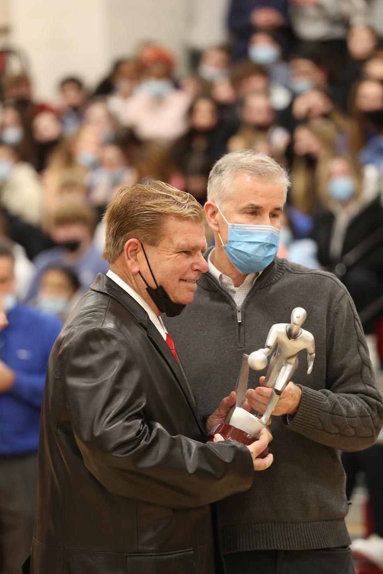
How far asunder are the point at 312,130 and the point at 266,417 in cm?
961

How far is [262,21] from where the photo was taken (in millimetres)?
19594

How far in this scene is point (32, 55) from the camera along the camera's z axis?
78.2 ft

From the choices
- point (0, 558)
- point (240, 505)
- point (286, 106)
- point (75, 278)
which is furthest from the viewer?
point (286, 106)

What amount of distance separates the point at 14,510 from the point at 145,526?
183 inches

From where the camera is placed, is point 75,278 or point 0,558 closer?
point 0,558

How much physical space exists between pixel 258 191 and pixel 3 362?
13.0 ft

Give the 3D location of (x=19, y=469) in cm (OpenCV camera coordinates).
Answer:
(-90, 96, 891)

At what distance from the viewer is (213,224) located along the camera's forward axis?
5652mm

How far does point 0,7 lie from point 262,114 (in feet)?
34.7

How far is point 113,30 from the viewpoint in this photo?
22.6m

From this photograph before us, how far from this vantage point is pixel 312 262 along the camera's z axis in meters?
12.1

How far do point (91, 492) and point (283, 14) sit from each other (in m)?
15.9

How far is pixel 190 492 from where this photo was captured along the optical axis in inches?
168

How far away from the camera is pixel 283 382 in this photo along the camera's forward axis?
4691mm

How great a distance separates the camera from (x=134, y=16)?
22.9 metres

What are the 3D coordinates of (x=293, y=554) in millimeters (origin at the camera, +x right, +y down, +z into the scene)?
(305, 804, 5113)

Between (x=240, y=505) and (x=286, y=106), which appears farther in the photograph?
(x=286, y=106)

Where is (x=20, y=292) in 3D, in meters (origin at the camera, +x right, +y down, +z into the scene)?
(-1.25, 0.04, 12.44)

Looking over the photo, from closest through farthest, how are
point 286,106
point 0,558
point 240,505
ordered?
point 240,505 → point 0,558 → point 286,106

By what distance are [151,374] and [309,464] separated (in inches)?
36.1

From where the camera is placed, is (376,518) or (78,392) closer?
(78,392)

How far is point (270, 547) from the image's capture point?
5.05 metres
